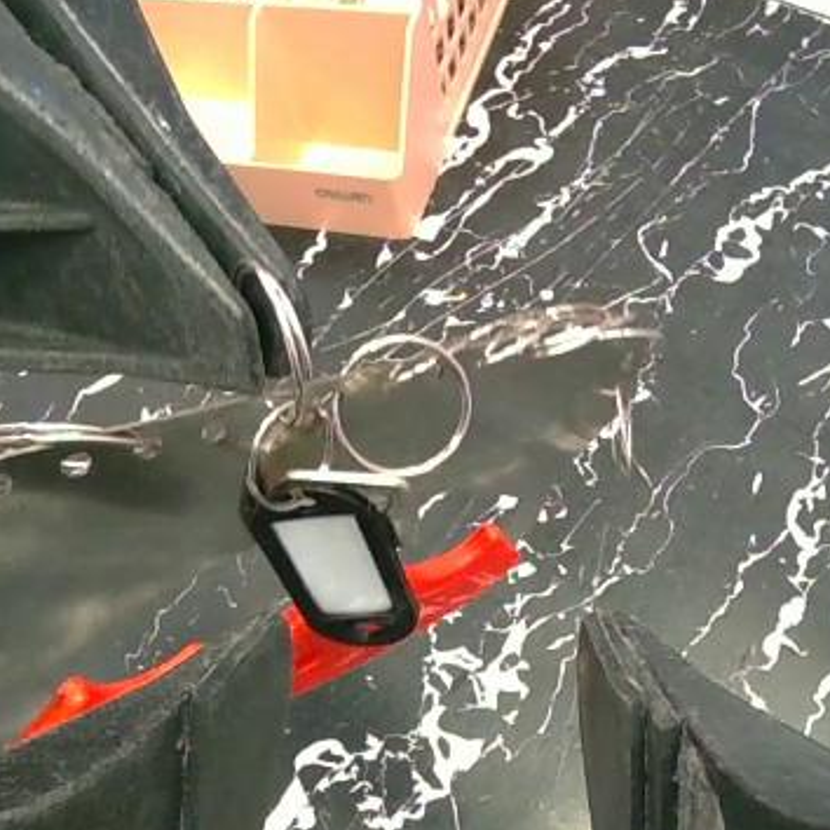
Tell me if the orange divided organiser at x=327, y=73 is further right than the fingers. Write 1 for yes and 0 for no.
0
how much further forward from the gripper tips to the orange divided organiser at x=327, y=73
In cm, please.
40
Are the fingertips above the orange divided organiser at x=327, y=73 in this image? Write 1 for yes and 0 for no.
0
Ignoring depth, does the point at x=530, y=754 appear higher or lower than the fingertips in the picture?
lower
